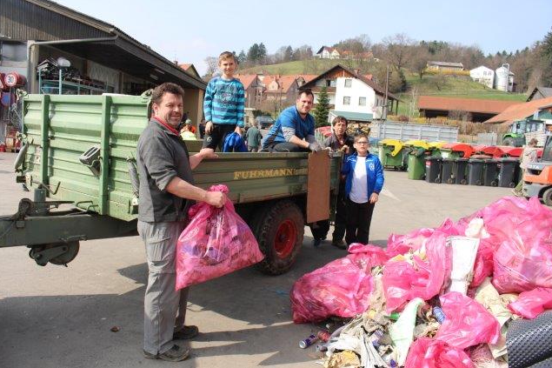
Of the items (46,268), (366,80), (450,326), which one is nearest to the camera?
(450,326)

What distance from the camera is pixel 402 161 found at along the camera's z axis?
2296 cm

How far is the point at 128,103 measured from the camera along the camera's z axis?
3690 mm

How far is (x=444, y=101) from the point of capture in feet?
226

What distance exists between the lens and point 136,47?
15.3 metres

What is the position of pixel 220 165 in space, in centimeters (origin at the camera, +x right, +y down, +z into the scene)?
(-49, -16, 418)

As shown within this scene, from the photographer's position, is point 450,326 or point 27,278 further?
point 27,278

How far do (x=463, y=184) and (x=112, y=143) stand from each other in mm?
17528

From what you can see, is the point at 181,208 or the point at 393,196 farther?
the point at 393,196

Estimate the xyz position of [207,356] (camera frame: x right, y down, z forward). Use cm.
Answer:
(-52, 129, 355)

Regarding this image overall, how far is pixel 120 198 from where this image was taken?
12.3 ft

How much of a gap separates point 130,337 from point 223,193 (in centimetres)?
141

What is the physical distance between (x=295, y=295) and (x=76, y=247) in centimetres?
193

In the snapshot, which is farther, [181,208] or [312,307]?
[312,307]

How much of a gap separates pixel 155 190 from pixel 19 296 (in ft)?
6.96

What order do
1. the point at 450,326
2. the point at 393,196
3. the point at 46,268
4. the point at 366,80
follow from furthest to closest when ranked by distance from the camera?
the point at 366,80
the point at 393,196
the point at 46,268
the point at 450,326

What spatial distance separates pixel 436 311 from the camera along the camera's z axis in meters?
3.57

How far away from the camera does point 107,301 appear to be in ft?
14.4

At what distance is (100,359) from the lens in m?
3.34

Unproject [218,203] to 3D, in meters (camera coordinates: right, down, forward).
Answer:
(-0.41, 0.13, 3.33)

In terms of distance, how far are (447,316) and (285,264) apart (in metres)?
2.35

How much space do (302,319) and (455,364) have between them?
4.96 feet

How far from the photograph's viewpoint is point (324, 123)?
188 ft
